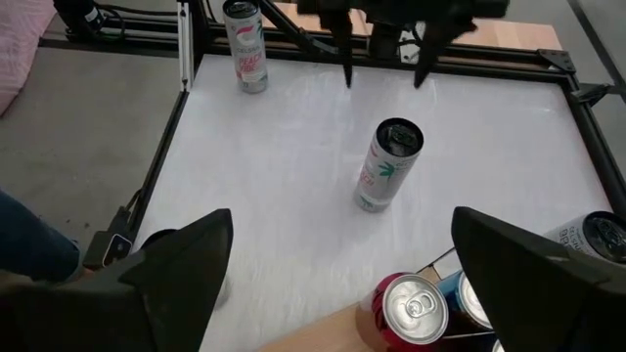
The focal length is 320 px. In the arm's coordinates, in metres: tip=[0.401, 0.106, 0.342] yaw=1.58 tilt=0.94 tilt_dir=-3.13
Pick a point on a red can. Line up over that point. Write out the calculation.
Red can: pixel (403, 309)
Going straight down, the gripper lands at: (321, 336)
Gap right in the image ≈ 0.064 m
Gap up in the image ≈ 0.006 m
Image right, in the arm's axes = (cos(yaw), sin(yaw)) = (cos(1.58), sin(1.58)) = (-0.009, 1.000)
Image up, in the arm's axes = (-sin(yaw), cos(yaw)) = (-1.000, -0.009)
Move = gap right × image right + gap up × image up = 0.064 × (-0.009, 1.000) + 0.006 × (-1.000, -0.009) = (-0.007, 0.064) m
New position = tip + move = (0.401, 0.106) + (-0.007, 0.064) = (0.394, 0.170) m
Length of the move = √((-0.007)² + 0.064²) = 0.064 m
Lined up to begin with (within 0.02 m)? 0.064 ≥ 0.02, so no
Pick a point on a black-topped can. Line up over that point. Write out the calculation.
Black-topped can: pixel (592, 234)
Going straight down, the gripper lands at: (321, 336)
Gap right in the image ≈ 0.265 m
Gap up in the image ≈ 0.077 m
Image right, in the arm's axes = (cos(yaw), sin(yaw)) = (cos(1.58), sin(1.58)) = (-0.009, 1.000)
Image up, in the arm's axes = (-sin(yaw), cos(yaw)) = (-1.000, -0.009)
Move = gap right × image right + gap up × image up = 0.265 × (-0.009, 1.000) + 0.077 × (-1.000, -0.009) = (-0.079, 0.264) m
New position = tip + move = (0.401, 0.106) + (-0.079, 0.264) = (0.322, 0.370) m
Length of the move = √((-0.079)² + 0.264²) = 0.276 m
Lined up to begin with (within 0.02 m)? 0.276 ≥ 0.02, so no
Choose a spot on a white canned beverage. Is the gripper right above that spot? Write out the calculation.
White canned beverage: pixel (396, 145)
Going straight down, the gripper lands at: (321, 336)
Gap right in the image ≈ 0.083 m
Gap up in the image ≈ 0.177 m
Image right, in the arm's axes = (cos(yaw), sin(yaw)) = (cos(1.58), sin(1.58)) = (-0.009, 1.000)
Image up, in the arm's axes = (-sin(yaw), cos(yaw)) = (-1.000, -0.009)
Move = gap right × image right + gap up × image up = 0.083 × (-0.009, 1.000) + 0.177 × (-1.000, -0.009) = (-0.178, 0.081) m
New position = tip + move = (0.401, 0.106) + (-0.178, 0.081) = (0.223, 0.187) m
Length of the move = √((-0.178)² + 0.081²) = 0.196 m
Lined up (within 0.02 m)? 0.196 ≥ 0.02, so no
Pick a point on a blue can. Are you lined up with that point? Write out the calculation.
Blue can: pixel (468, 322)
Going straight down, the gripper lands at: (321, 336)
Gap right in the image ≈ 0.115 m
Gap up in the image ≈ -0.004 m
Image right, in the arm's axes = (cos(yaw), sin(yaw)) = (cos(1.58), sin(1.58)) = (-0.009, 1.000)
Image up, in the arm's axes = (-sin(yaw), cos(yaw)) = (-1.000, -0.009)
Move = gap right × image right + gap up × image up = 0.115 × (-0.009, 1.000) + (-0.004) × (-1.000, -0.009) = (0.003, 0.115) m
New position = tip + move = (0.401, 0.106) + (0.003, 0.115) = (0.404, 0.221) m
Length of the move = √(0.003² + 0.115²) = 0.115 m
Lined up (within 0.02 m)? 0.115 ≥ 0.02, so no
